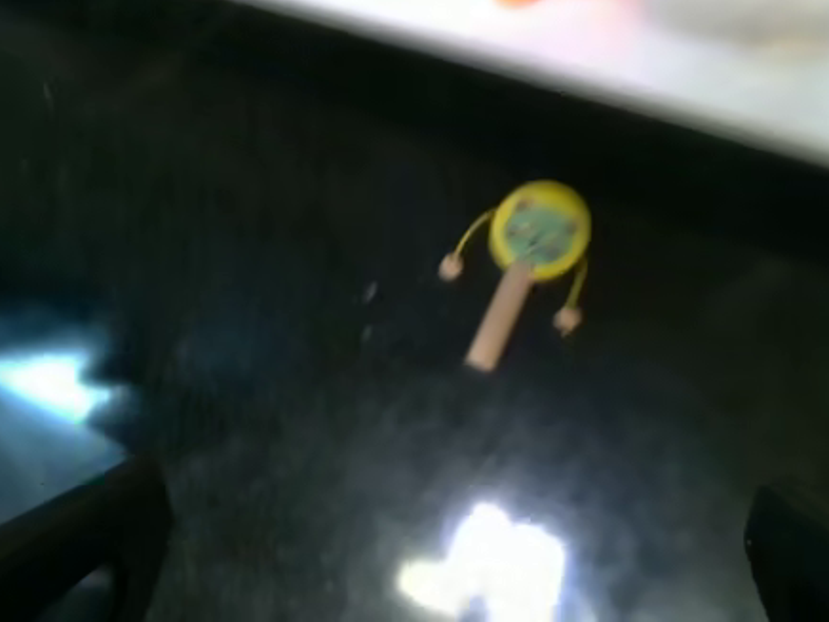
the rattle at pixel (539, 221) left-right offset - 0.033 meters to the right
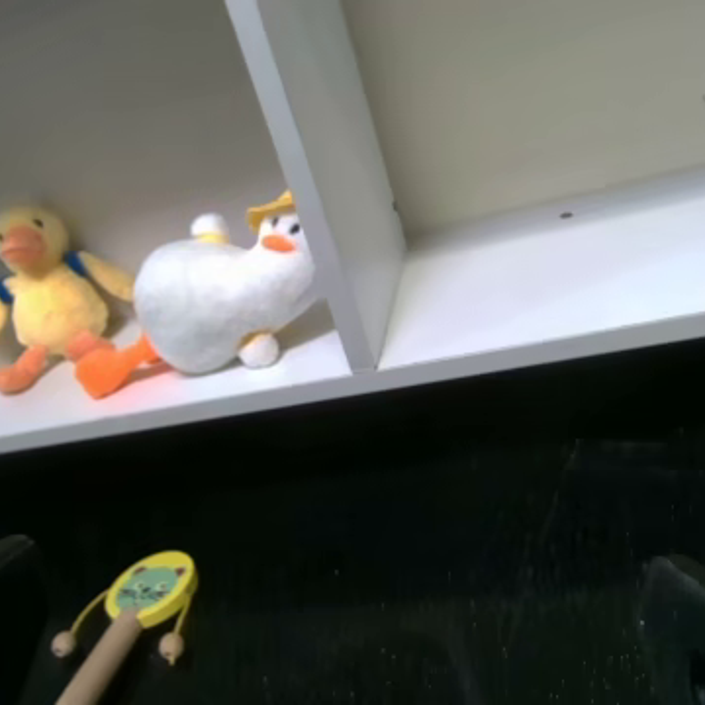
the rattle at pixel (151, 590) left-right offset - 0.110 meters to the left
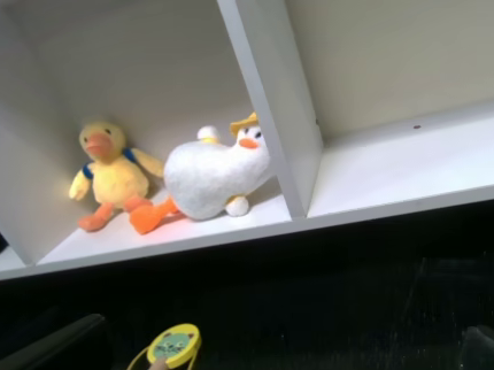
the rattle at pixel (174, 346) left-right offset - 0.111 meters to the left
